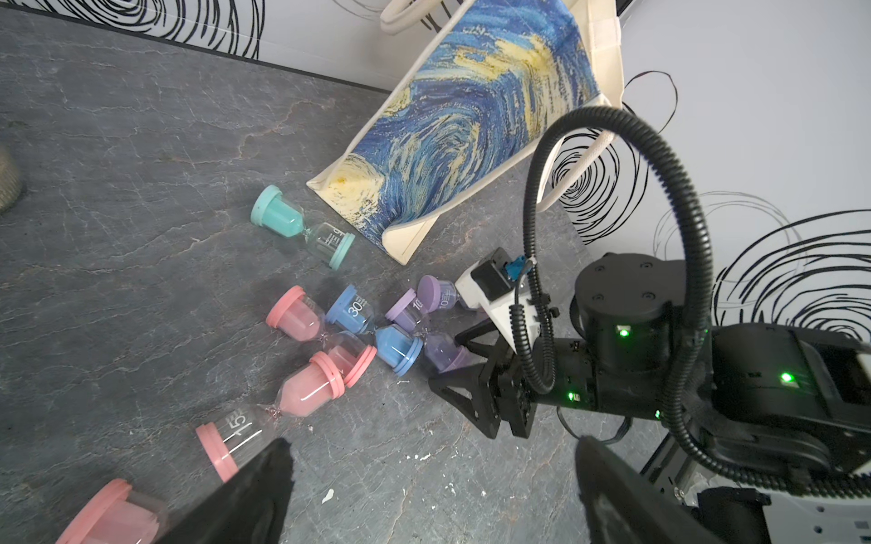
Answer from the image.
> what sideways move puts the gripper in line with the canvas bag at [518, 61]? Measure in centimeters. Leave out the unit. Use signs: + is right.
+7.1
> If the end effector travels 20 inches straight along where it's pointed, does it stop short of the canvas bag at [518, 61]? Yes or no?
no
